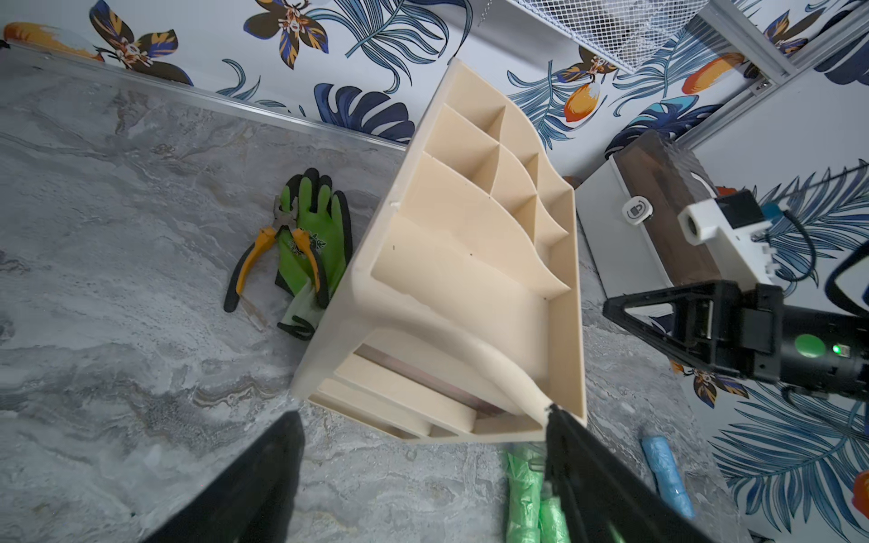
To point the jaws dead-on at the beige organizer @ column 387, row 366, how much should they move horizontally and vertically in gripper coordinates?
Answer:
You'd move 1.2 inches to the left and 3.2 inches down.
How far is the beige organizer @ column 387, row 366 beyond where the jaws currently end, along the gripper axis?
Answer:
That'd be 4.1 inches.
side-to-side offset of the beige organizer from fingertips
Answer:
Best guess: 1.2 inches to the left.
